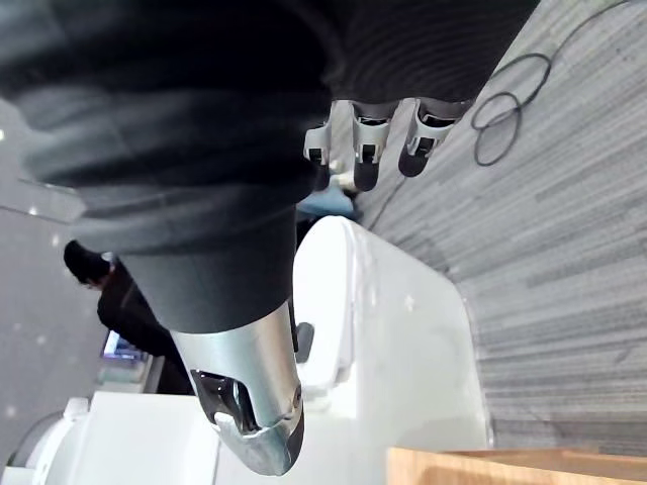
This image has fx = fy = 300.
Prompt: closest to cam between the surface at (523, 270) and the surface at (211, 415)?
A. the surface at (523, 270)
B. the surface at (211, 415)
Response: B

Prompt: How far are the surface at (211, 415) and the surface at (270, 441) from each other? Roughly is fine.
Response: 22 mm

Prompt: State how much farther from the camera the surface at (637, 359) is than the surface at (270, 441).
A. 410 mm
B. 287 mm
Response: A

